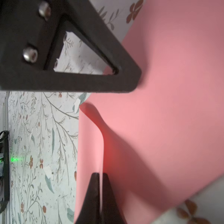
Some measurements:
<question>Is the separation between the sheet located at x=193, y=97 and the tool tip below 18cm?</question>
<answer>Yes</answer>
